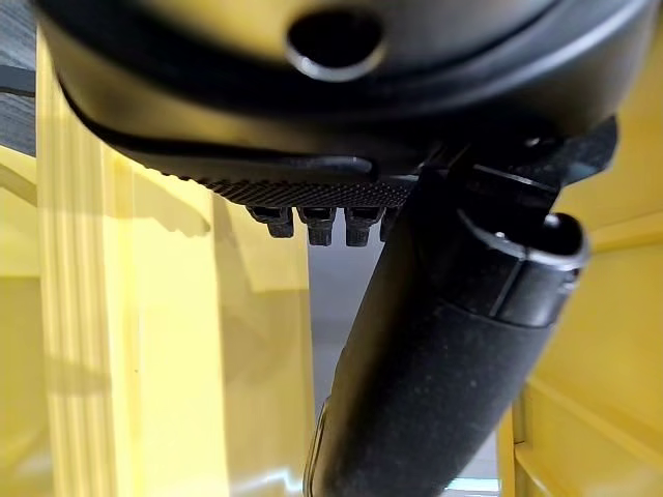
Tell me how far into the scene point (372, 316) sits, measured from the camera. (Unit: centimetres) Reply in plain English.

In this image, the depth of point (372, 316) is roughly 7.5 centimetres.

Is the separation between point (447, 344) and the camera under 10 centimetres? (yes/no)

Yes

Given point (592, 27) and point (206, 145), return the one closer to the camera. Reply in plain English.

Of point (592, 27) and point (206, 145), nearest the camera position is point (592, 27).

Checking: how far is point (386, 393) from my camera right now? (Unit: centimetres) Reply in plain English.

Along the camera's viewing axis, point (386, 393) is 7.5 centimetres out.

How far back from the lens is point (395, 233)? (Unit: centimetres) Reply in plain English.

The distance from the camera to point (395, 233) is 6.9 centimetres.

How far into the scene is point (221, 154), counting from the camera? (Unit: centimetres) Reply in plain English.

From where the picture was taken, point (221, 154) is about 6.5 centimetres away.

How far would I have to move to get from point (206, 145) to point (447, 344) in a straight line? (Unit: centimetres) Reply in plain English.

The distance from point (206, 145) to point (447, 344) is 6.5 centimetres.

